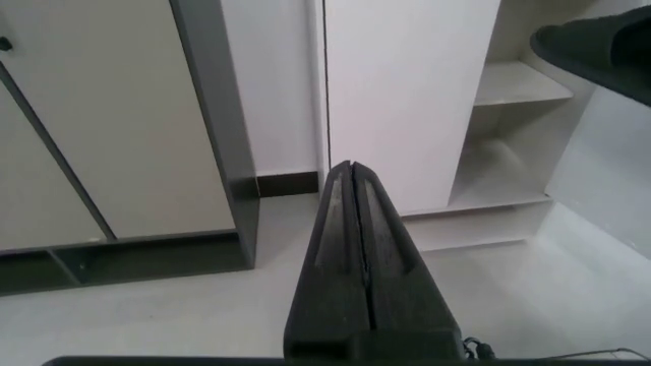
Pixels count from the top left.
Question: Measured from the camera, is point (367, 80) farther than point (253, 57)?
(1) Yes
(2) No
Answer: 2

Question: How far away from the viewer does point (279, 26) sit?
(1) 25.1 in
(2) 48.5 in
(3) 93.7 in
Answer: 1

Question: Estimate how far from the lens point (606, 128) is.
(1) 10.7 in
(2) 20.1 in
Answer: 2

Question: Tell me if point (206, 239) is nearer to the camera than 10 in.
(1) Yes
(2) No
Answer: 2

Question: Range to point (482, 326)?
(1) 6.3 in
(2) 15.2 in
(3) 9.8 in
(4) 23.4 in
Answer: 4

Question: How much is the distance from point (367, 80) to point (626, 132)?
(1) 15.5 in
(2) 9.9 in
Answer: 1

